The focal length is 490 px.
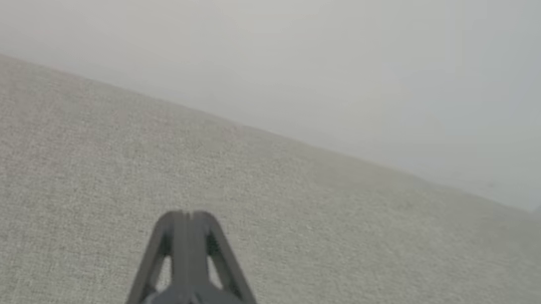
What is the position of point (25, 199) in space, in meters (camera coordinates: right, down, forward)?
(-0.133, 0.026, 0.247)

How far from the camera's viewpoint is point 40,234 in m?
0.233

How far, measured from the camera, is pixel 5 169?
0.855 feet

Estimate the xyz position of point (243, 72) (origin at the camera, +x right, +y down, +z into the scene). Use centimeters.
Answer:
(-3.6, -10.0, 60.8)

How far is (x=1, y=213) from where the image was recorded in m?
0.234

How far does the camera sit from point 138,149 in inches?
13.02

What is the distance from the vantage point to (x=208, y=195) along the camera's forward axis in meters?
0.323

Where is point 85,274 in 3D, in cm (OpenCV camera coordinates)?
(-8.9, 5.9, 22.5)

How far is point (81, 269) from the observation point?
226 millimetres

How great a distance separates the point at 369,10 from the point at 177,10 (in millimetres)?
225

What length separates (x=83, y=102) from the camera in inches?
13.86

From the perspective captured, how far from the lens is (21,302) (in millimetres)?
200

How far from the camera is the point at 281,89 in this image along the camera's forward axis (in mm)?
631
